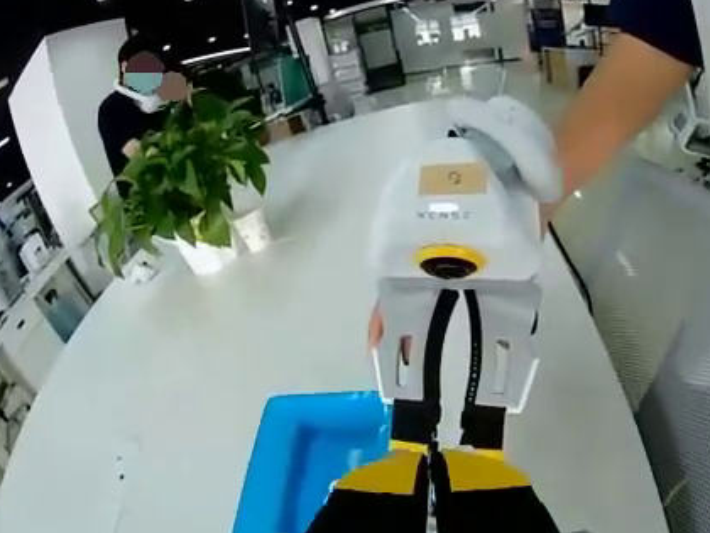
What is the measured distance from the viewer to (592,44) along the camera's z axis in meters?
3.451

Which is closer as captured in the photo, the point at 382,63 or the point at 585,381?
the point at 585,381

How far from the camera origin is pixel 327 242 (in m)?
0.643

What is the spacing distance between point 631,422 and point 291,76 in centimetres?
185.2

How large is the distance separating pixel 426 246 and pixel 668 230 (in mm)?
292

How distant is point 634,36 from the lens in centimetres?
17.8

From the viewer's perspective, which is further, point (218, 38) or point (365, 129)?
point (218, 38)

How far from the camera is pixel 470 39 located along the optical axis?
444.0cm

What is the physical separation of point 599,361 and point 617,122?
22.2cm

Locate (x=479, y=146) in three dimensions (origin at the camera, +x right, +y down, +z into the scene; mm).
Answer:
(47, -49, 130)

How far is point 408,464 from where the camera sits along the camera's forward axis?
0.099 m

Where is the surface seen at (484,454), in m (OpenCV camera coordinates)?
(0.059, 0.090, 0.145)

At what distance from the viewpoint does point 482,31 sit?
4321 millimetres

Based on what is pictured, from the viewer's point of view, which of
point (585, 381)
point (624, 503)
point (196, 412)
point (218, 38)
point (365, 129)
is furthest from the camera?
point (218, 38)

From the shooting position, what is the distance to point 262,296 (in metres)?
0.570

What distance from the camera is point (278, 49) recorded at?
5.355 feet

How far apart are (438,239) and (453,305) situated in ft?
0.227

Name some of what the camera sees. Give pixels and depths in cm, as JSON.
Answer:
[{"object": "potted plant", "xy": [180, 171], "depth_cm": 52.8}]
